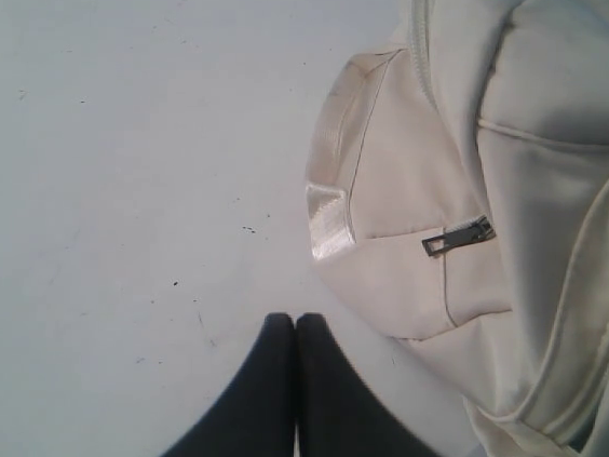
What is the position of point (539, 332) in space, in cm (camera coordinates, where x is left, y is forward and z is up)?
(-7.0, 16.3, -3.1)

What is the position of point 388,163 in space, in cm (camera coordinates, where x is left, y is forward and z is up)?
(-4.3, 27.5, 3.4)

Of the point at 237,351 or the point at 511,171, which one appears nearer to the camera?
the point at 511,171

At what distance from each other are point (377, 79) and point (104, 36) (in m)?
0.313

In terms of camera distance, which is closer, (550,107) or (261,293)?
(550,107)

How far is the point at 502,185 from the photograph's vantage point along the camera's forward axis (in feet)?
0.506

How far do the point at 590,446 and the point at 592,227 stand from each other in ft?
0.199

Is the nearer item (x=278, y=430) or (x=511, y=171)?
(x=278, y=430)

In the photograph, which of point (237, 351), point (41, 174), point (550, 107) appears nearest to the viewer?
point (550, 107)

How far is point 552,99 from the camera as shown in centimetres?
14.1

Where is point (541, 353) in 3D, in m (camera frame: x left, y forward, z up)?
(-0.071, 0.165, -0.037)

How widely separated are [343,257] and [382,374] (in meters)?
0.063

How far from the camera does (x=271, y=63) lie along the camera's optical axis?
461 millimetres

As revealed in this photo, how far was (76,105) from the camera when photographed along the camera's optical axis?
0.414m

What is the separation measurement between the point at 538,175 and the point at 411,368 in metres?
0.132

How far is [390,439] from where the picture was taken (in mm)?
72

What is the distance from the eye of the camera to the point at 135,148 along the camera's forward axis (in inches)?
14.76

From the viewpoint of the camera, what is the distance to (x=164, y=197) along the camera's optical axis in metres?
0.339

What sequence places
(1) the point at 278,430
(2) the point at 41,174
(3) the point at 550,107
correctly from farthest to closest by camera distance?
(2) the point at 41,174
(3) the point at 550,107
(1) the point at 278,430

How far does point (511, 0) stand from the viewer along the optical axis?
0.499 ft

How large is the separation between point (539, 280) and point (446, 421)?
105 millimetres

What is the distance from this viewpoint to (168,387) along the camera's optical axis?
250mm

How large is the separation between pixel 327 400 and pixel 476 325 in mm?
143
